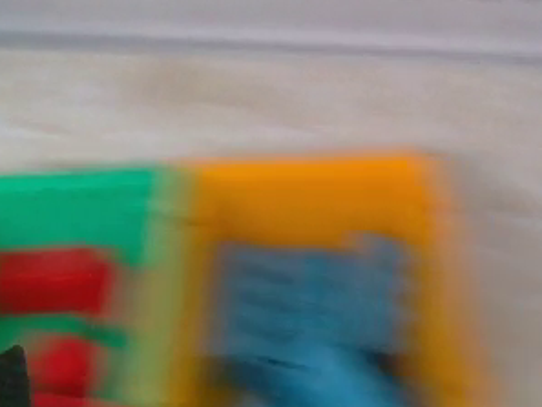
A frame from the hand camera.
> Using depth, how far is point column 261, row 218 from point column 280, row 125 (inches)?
5.2 in
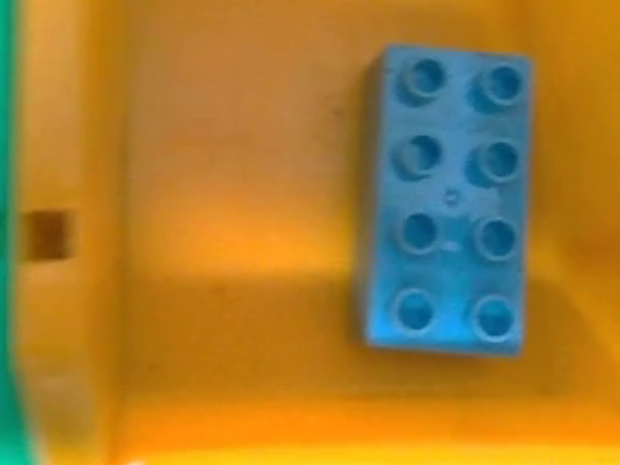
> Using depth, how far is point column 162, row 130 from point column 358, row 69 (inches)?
1.9 in
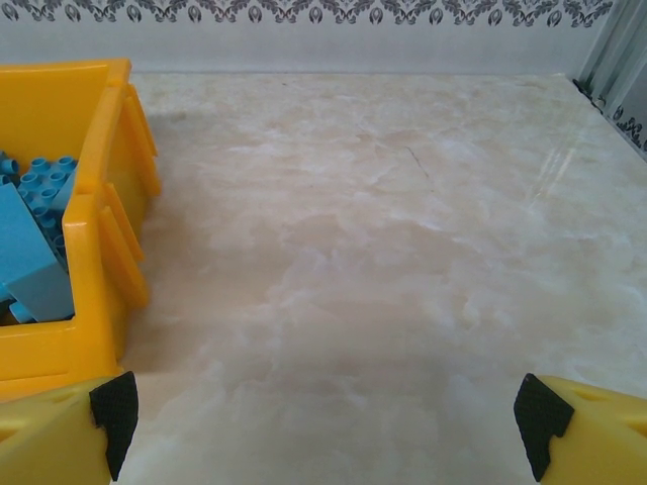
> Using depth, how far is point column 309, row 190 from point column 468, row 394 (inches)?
6.3 in
